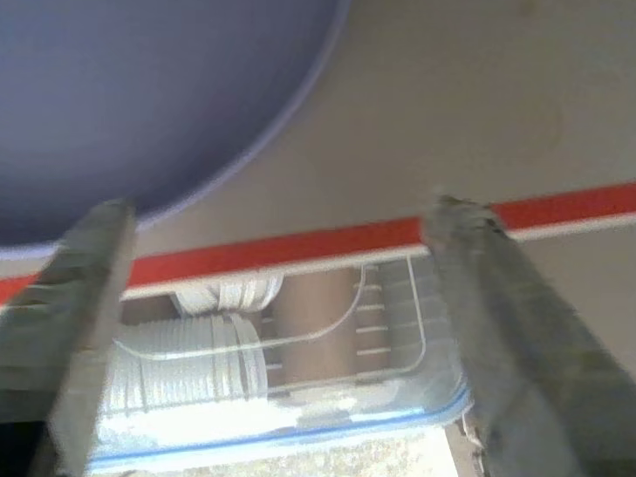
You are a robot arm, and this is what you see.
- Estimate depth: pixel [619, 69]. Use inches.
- 8in
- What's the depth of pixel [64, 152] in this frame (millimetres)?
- 186mm
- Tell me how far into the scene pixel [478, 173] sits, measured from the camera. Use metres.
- 0.19m
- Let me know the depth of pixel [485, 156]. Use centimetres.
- 19cm
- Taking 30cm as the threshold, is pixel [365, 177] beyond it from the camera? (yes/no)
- no
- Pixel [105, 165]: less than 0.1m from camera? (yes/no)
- no
